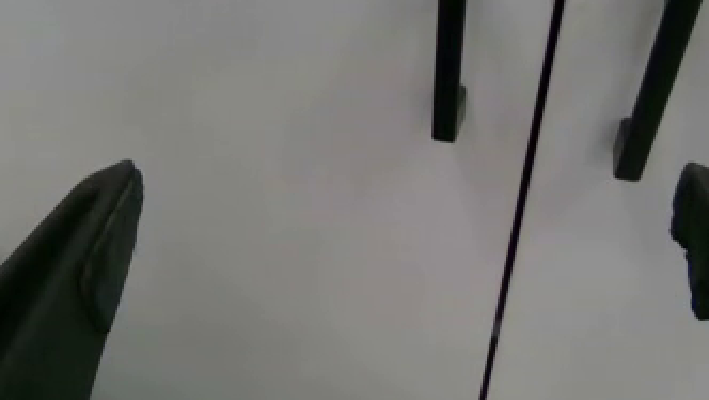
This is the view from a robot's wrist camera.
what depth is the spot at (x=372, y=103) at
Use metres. From the lens, the spot at (x=372, y=103) is about 0.337 metres away.
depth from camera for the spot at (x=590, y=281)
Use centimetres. The spot at (x=590, y=281) sits 38.0 centimetres from the camera.
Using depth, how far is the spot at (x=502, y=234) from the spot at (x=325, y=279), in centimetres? The distance of the spot at (x=502, y=234) from the spot at (x=325, y=279) is about 12.3 centimetres.
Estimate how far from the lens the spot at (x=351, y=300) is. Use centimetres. The spot at (x=351, y=300) has a depth from the camera of 45.2 centimetres.
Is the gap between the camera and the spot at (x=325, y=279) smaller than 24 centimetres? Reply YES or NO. NO
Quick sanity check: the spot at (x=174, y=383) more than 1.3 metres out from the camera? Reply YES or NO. NO
